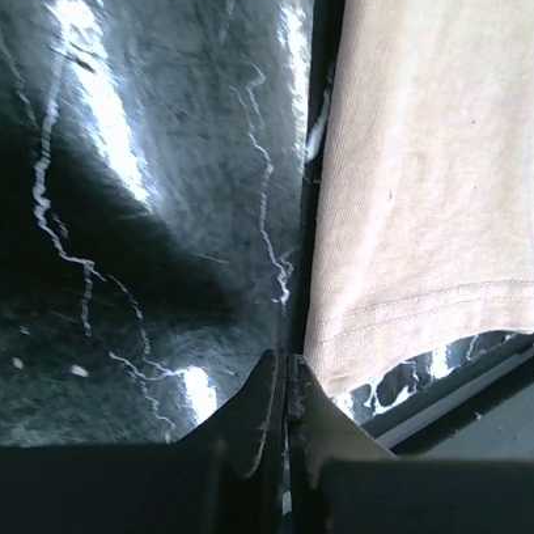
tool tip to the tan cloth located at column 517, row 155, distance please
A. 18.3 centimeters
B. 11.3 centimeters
B.
